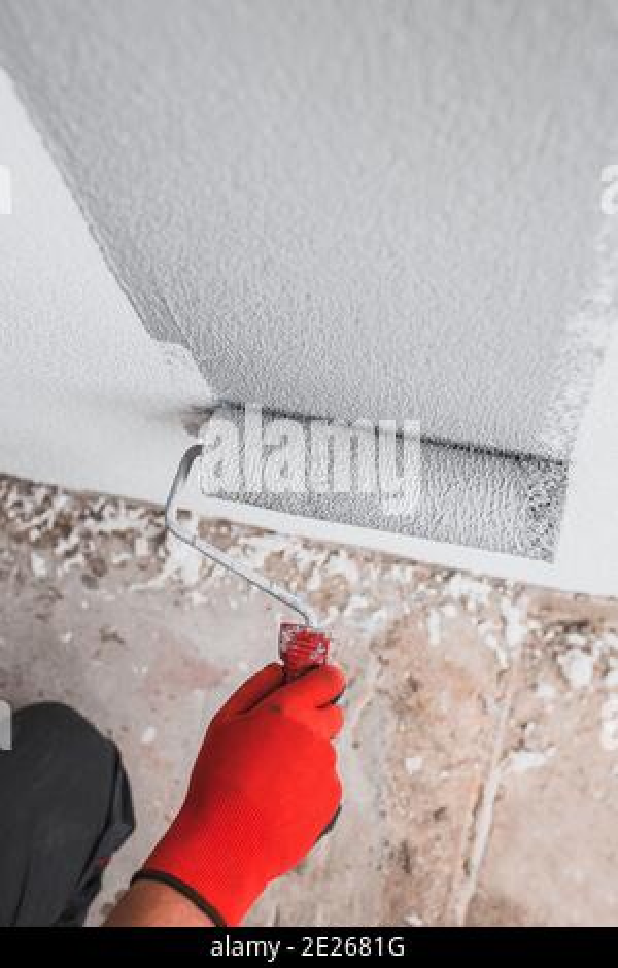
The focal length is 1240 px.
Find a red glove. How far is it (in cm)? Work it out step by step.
Pixel: (256, 791)
Opposite edges: (198, 905), (324, 666)
Size in pixels = sqrt((324 - 198)^2 + (905 - 666)^2) = 270 px
Real size ≈ 18.0 cm
Depth = focal length * real size / size in pixels = 1240 * 18.0 / 270 = 82.7 cm
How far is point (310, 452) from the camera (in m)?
0.81
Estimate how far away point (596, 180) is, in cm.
55.5
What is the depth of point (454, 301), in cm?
63.5
